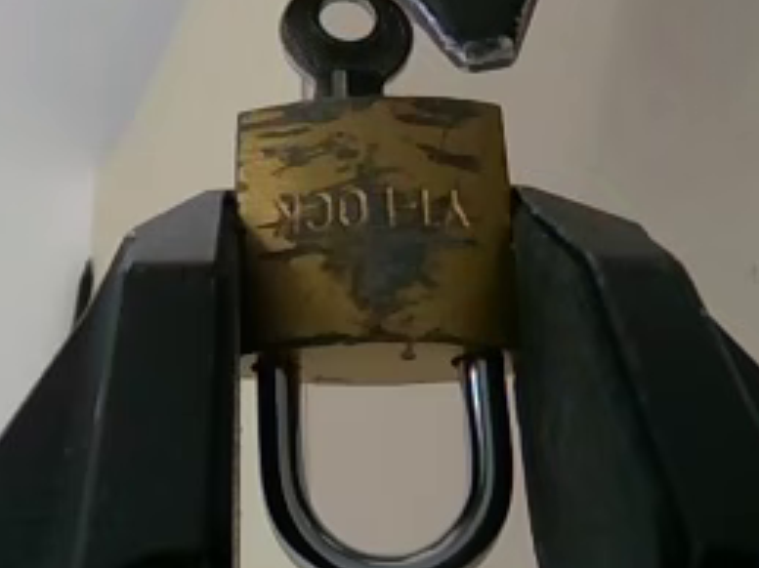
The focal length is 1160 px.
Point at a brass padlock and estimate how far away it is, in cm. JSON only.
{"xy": [370, 197], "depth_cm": 9.5}
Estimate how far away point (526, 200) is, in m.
0.097
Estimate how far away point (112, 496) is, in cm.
6.3
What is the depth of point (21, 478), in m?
0.066
